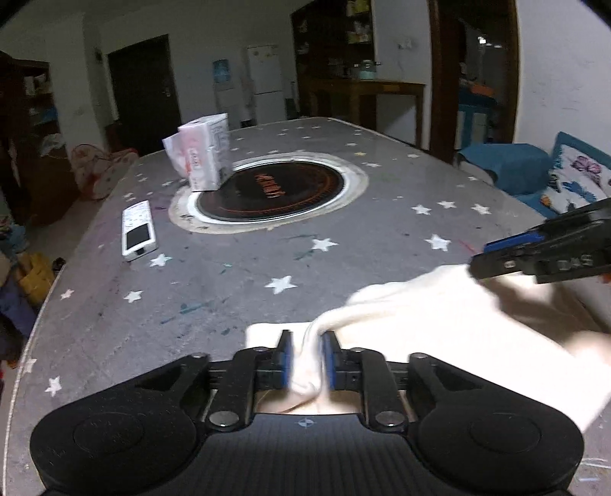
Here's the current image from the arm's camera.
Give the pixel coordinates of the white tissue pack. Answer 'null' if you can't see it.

[202, 156]

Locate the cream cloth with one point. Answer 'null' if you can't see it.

[438, 324]

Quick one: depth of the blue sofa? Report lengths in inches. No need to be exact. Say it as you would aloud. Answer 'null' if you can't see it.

Forty inches.

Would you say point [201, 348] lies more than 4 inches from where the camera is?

Yes.

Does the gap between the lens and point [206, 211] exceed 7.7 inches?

Yes.

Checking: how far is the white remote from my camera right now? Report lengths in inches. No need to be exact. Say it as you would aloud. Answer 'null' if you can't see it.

Thirteen inches.

